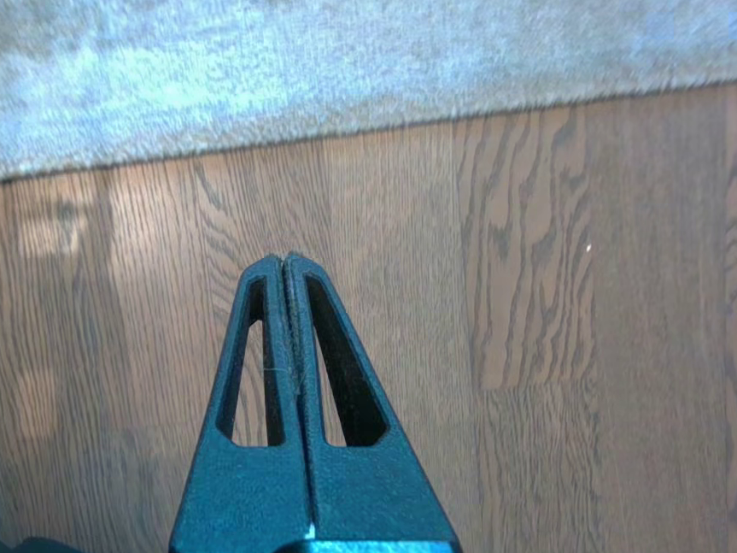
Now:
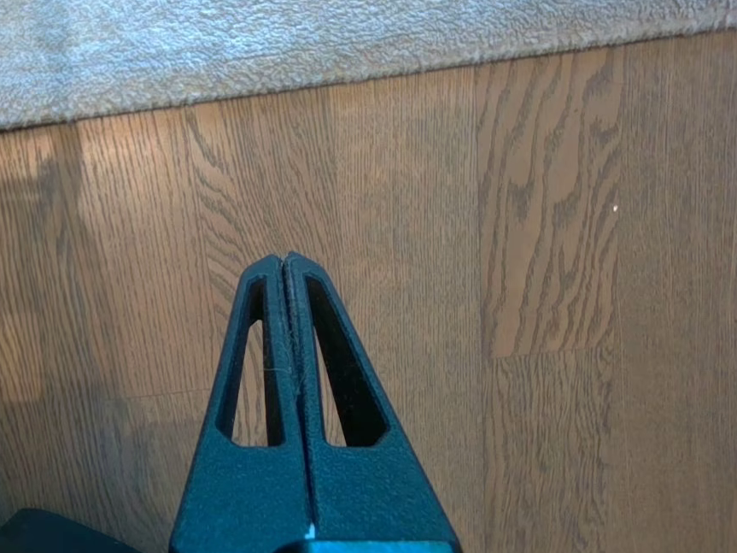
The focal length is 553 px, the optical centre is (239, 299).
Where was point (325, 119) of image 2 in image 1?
[320, 168]
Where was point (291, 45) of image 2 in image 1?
[288, 103]
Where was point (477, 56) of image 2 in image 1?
[454, 113]
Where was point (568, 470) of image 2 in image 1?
[562, 502]
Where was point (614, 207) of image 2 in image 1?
[587, 247]
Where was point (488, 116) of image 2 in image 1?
[467, 165]
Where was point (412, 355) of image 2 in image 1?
[406, 387]
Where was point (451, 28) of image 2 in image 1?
[430, 89]
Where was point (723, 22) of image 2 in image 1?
[669, 84]
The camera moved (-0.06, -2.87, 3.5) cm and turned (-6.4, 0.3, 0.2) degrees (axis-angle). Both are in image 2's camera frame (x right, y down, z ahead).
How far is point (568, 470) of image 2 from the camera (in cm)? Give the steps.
Same point in image 1: (562, 502)
Lens distortion: small
Corrected for the turn = (562, 502) rotated by (6.4, -0.3, -0.2) degrees = (548, 433)
Disparity in y = 433 - 470 = -37 px
Pixels from centre = 433 - 299 = 134 px
Depth = (focal length * move down - pixels from centre * move ahead) / disparity = (553 * (-2.87) - 134 * 3.5) / (-37) = (-1587.11 - 469) / (-37) = -2056.11 / (-37) = 55.6 cm
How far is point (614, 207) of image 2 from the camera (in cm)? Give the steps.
Same point in image 1: (587, 247)
Lens distortion: small
Corrected for the turn = (587, 247) rotated by (6.4, -0.3, -0.2) degrees = (589, 183)
Disparity in x = 589 - 614 = -25 px
Pixels from centre = 589 - 239 = 350 px
Depth = (focal length * move right - pixels from centre * move ahead) / disparity = (553 * (-0.06) - 350 * 3.5) / (-25) = (-33.18 - 1225) / (-25) = -1258.18 / (-25) = 50.3 cm
